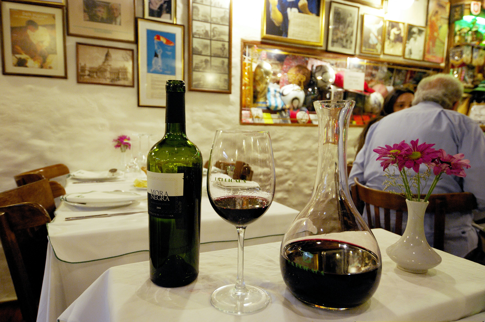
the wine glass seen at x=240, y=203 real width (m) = 0.077
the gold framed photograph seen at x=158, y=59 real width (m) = 0.236
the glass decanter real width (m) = 0.109
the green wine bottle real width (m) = 0.074
